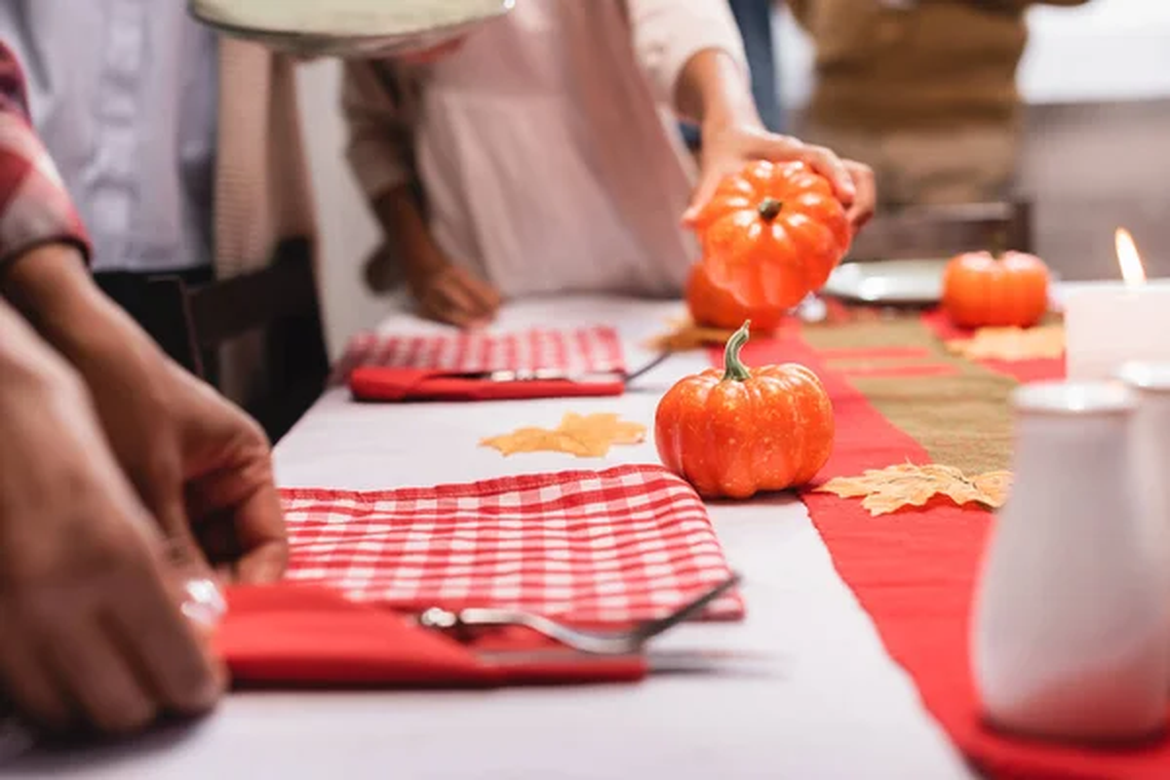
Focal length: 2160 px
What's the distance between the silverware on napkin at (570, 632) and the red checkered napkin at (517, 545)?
15.4 centimetres
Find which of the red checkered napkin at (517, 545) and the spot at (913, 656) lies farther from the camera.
The red checkered napkin at (517, 545)
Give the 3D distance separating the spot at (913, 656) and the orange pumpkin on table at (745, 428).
30.1 centimetres
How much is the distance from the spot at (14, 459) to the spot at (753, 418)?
52.2 centimetres
